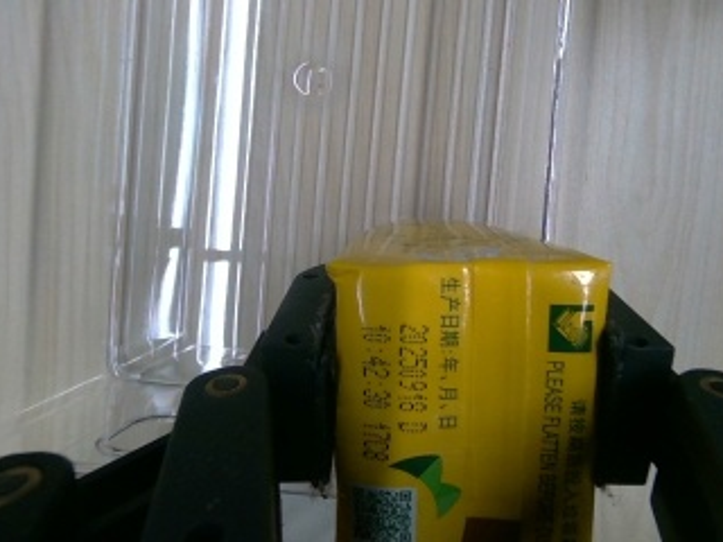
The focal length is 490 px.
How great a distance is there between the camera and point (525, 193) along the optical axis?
0.639ft

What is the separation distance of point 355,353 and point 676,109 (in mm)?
189

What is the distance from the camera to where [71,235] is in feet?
0.69

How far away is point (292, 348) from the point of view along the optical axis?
7.4 cm

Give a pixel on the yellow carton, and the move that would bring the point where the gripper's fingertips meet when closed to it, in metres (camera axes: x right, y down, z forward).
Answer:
[471,382], offset (-0.002, 0.009, -0.040)

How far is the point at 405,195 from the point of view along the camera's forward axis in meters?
0.20

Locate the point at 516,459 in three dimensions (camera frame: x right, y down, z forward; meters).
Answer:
(0.024, 0.029, 0.074)

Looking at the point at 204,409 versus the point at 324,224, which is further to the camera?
the point at 324,224

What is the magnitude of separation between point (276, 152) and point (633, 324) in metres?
0.16

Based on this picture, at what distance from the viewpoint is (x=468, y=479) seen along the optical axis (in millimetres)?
74

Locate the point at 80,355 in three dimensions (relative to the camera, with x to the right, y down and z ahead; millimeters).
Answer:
(-117, 36, 214)

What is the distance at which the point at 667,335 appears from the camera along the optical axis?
0.19m

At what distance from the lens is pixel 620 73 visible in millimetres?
190

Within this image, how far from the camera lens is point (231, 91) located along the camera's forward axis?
0.668 ft

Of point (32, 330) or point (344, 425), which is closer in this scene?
point (344, 425)

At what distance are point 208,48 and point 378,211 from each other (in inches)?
3.76

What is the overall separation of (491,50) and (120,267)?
176 millimetres
